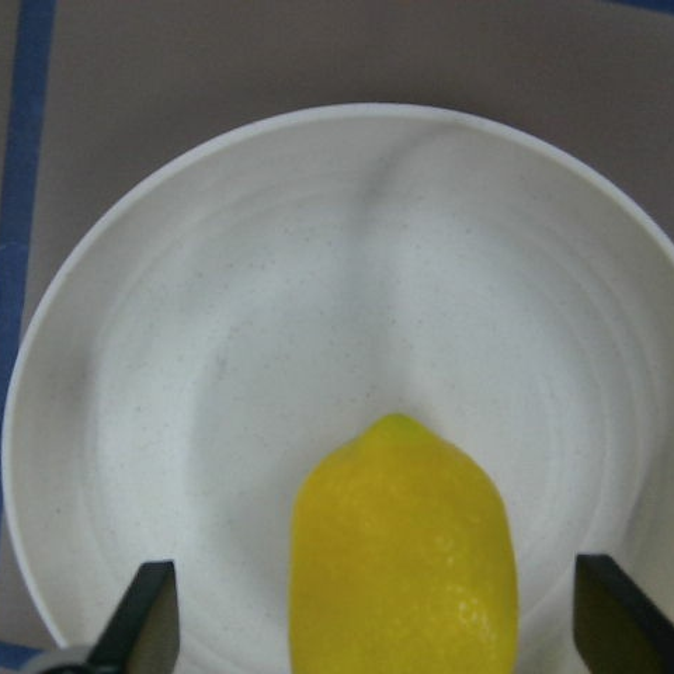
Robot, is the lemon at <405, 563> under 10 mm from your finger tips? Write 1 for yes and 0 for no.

0

